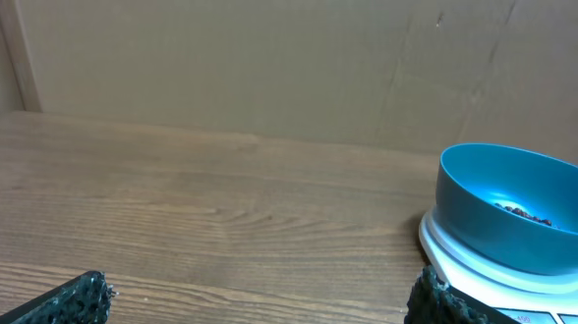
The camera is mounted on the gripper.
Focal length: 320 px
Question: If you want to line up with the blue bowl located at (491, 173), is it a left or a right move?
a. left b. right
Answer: b

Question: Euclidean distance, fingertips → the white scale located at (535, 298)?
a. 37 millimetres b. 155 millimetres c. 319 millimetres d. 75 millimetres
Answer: c

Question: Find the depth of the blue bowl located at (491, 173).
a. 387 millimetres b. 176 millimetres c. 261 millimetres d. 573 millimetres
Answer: a

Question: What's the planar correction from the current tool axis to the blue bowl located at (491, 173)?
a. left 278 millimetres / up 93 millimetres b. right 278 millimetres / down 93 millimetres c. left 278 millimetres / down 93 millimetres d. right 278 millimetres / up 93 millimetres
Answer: b

